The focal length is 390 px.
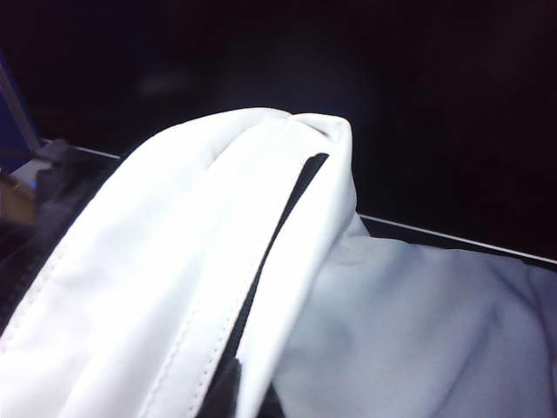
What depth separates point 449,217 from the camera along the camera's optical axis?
12.75 inches

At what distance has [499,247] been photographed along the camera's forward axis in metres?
0.33

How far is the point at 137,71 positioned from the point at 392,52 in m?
0.22

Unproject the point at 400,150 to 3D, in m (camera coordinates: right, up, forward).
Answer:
(0.090, 0.044, 0.304)

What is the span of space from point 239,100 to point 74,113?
195mm

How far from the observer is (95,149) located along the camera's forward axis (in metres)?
0.43

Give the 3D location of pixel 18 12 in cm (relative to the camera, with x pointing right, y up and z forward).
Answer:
(-23.3, 17.2, 34.7)

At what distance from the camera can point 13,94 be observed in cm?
41.7

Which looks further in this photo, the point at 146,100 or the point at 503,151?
the point at 146,100

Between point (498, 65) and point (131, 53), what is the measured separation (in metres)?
0.28

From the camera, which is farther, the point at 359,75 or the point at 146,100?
the point at 146,100

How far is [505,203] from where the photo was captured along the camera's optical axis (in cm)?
30.0

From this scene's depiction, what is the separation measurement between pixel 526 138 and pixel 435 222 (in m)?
0.09

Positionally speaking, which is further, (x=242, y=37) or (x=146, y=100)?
(x=146, y=100)

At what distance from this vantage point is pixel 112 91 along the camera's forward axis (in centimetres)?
37.0

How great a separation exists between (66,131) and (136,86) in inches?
5.05

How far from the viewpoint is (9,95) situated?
41.8cm

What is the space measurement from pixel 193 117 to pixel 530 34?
10.18 inches

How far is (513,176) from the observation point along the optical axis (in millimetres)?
286

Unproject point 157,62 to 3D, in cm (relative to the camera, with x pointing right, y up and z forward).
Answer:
(-10.5, 12.1, 33.2)

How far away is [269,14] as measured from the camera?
275 mm
